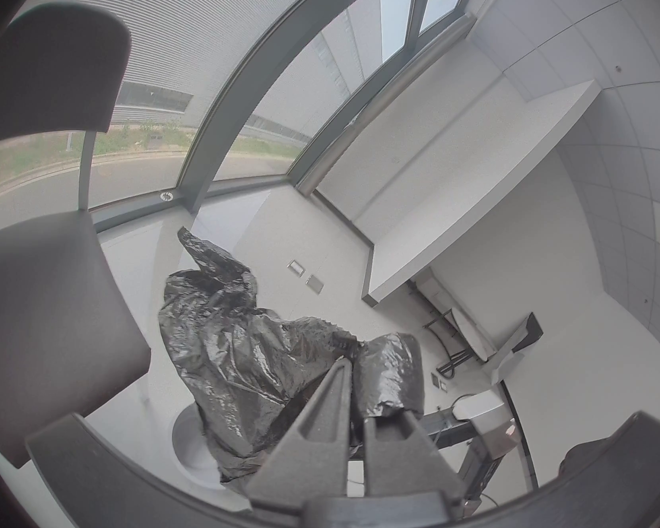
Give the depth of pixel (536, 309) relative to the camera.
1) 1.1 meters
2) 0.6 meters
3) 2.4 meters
3

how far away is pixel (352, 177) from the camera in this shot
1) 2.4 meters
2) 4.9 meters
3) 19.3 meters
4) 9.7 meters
1

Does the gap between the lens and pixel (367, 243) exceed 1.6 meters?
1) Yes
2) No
1

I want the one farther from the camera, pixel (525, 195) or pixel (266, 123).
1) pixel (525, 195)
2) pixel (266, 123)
1

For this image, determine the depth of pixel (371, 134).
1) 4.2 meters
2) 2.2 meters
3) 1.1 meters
2

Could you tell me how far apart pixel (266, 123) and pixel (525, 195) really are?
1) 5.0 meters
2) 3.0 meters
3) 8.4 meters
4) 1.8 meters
2

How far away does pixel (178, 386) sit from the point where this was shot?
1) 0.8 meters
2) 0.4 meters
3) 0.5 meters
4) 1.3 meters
3

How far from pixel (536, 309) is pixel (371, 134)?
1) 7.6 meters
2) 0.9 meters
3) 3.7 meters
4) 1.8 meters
3

